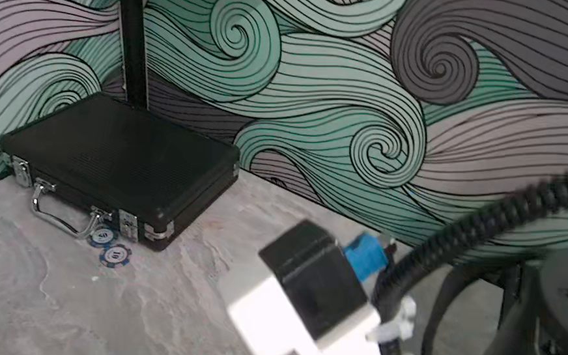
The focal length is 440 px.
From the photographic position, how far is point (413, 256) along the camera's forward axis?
159 millimetres

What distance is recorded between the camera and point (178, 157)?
652mm

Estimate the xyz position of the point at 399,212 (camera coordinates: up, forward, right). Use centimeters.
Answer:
(-5.7, 74.2, 19.3)

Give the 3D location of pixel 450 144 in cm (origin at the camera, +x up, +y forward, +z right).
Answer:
(4.2, 65.4, 24.2)

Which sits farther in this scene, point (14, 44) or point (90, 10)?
point (90, 10)

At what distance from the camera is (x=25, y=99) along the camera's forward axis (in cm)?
70.3

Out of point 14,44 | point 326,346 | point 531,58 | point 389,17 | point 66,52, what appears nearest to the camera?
point 326,346

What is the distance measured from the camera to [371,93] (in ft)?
2.231

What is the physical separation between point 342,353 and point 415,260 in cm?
4.1

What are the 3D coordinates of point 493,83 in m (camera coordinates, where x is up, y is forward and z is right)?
(0.113, 0.593, 0.273)

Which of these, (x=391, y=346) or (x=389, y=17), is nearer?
(x=391, y=346)

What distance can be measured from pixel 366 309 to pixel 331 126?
58.8cm

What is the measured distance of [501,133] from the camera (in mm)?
615

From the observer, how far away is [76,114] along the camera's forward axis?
71.0cm

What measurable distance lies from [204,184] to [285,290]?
1.613 ft

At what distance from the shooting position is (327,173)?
0.776 meters

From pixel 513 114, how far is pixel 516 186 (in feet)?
0.331

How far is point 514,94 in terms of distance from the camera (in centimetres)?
58.6

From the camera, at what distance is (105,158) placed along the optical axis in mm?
626

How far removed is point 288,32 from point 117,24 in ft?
1.117

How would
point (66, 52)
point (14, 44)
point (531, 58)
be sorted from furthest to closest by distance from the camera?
1. point (66, 52)
2. point (14, 44)
3. point (531, 58)

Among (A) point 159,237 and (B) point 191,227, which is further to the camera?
(B) point 191,227

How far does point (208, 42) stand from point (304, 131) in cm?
22.6
